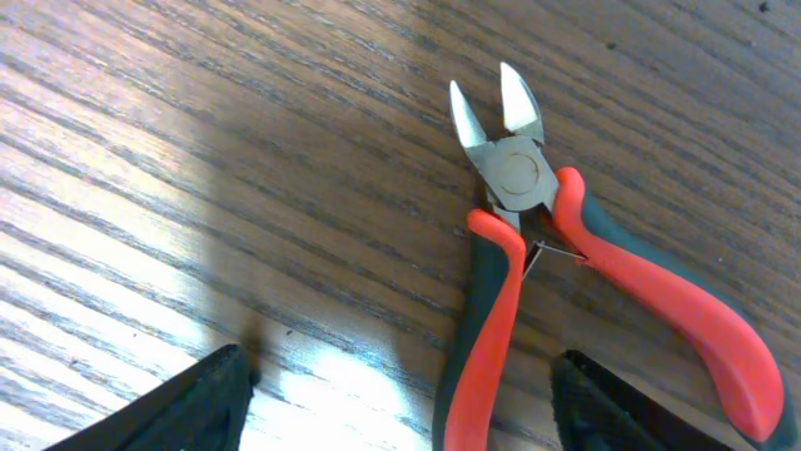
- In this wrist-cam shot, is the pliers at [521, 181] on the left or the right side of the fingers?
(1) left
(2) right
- (2) right
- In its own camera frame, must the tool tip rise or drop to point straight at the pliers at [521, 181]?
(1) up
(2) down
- (1) up
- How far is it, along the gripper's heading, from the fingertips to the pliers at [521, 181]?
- 1.0 cm
